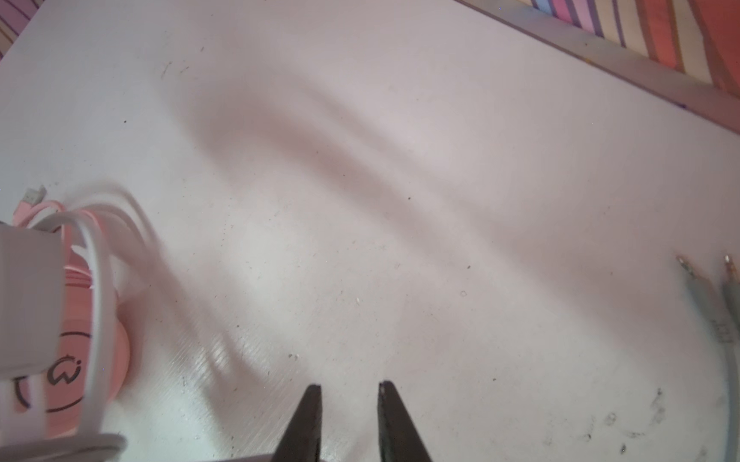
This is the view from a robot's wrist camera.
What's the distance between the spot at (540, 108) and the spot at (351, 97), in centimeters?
15.0 centimeters.
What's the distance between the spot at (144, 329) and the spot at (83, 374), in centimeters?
5.0 centimeters.
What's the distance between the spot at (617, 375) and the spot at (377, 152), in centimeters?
20.9 centimeters.
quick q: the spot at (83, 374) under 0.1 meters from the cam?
No.
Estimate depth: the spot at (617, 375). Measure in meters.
0.181 meters.
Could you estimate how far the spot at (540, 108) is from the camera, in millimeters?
223 millimeters.
